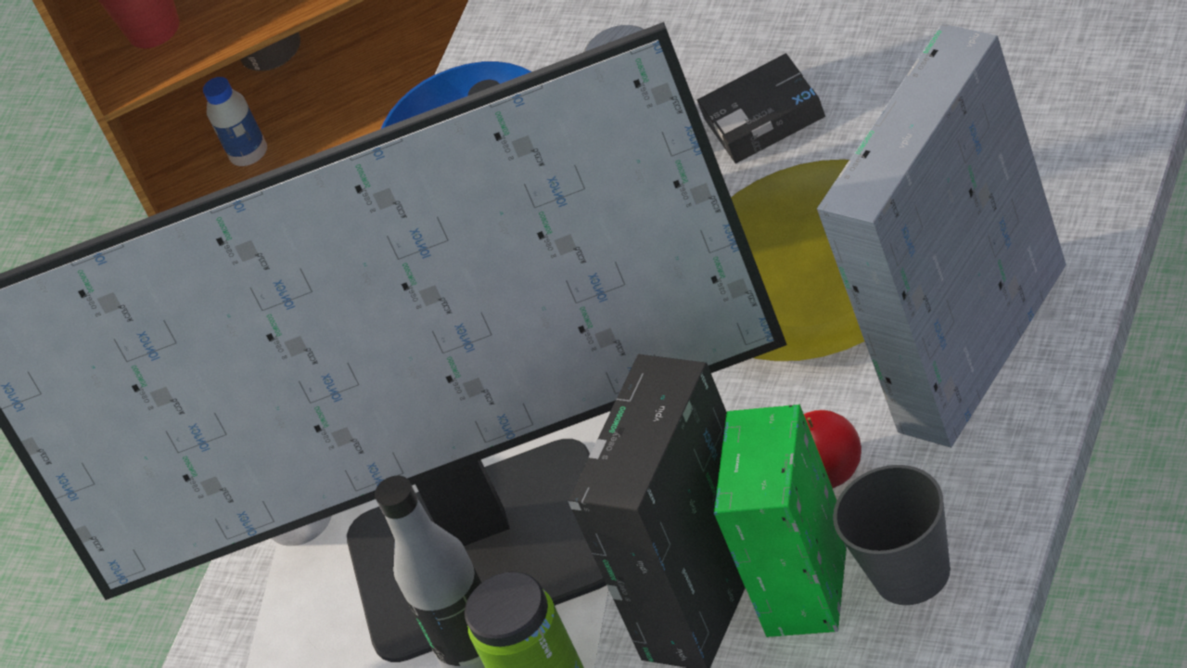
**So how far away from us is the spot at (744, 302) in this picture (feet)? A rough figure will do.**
I'd estimate 11 ft.

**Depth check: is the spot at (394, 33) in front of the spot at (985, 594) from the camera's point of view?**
No

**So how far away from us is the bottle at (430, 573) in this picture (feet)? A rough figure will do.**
The depth is 10 ft.

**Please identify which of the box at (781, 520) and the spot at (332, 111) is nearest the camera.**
The box at (781, 520) is closer to the camera.

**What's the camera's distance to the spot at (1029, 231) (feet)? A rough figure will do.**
Estimated at 11 ft.

